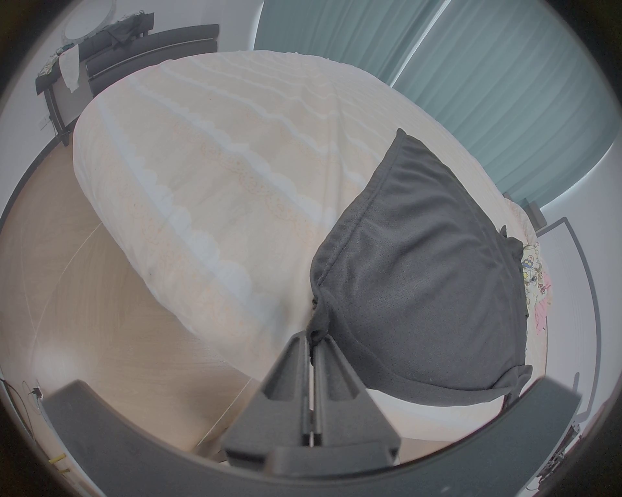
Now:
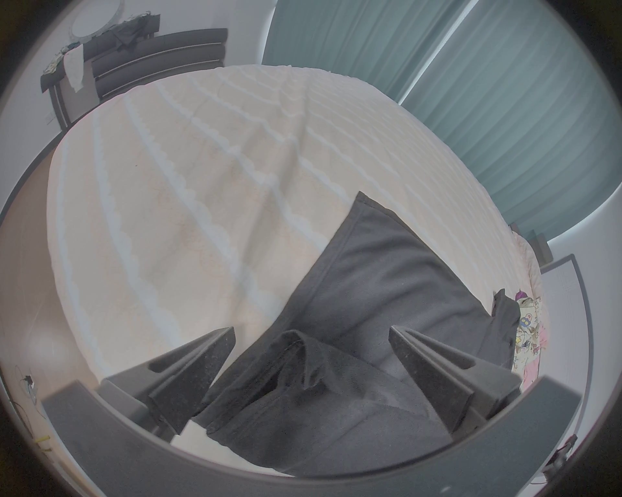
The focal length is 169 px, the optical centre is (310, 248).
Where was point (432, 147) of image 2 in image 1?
[427, 121]
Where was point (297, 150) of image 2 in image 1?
[339, 106]
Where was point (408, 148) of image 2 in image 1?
[409, 118]
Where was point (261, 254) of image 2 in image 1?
[345, 154]
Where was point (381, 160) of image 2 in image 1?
[394, 122]
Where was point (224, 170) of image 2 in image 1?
[295, 108]
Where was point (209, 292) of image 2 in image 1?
[317, 168]
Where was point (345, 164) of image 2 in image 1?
[372, 119]
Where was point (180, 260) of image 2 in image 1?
[287, 149]
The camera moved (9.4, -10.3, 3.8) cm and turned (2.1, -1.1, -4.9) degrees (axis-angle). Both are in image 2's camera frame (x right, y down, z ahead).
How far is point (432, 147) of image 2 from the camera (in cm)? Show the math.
Match in image 1: (427, 121)
Lens distortion: too large to triangulate
Depth by eye: about 52.8 cm
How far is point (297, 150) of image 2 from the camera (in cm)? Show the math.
Match in image 1: (339, 106)
Lens distortion: too large to triangulate
Depth by eye: about 20.8 cm
